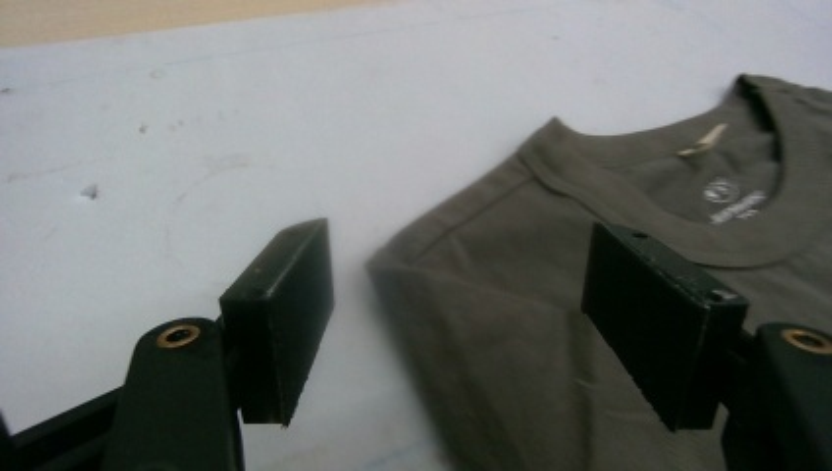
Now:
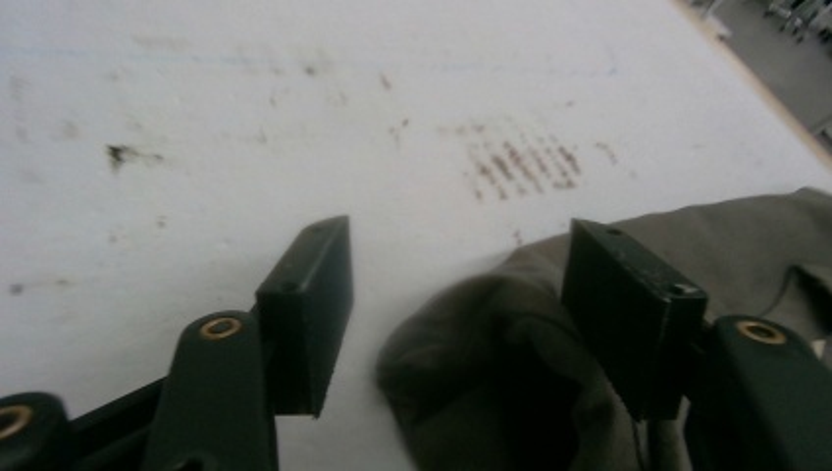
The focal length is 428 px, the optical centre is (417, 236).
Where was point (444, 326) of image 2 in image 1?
moved
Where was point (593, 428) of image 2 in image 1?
moved
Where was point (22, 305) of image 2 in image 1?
out of view
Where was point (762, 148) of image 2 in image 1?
out of view
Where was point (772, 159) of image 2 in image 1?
out of view
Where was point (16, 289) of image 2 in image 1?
out of view
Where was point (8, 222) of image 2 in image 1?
out of view
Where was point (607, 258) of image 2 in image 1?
on the gripper
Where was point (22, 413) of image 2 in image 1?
on the gripper
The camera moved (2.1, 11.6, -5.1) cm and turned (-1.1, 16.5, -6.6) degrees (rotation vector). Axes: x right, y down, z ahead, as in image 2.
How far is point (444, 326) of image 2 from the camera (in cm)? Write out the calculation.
Same point in image 1: it moved, so can't triangulate
Depth ~ 10.4 cm
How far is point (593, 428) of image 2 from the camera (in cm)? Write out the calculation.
Same point in image 1: it moved, so can't triangulate
Depth ~ 9.2 cm
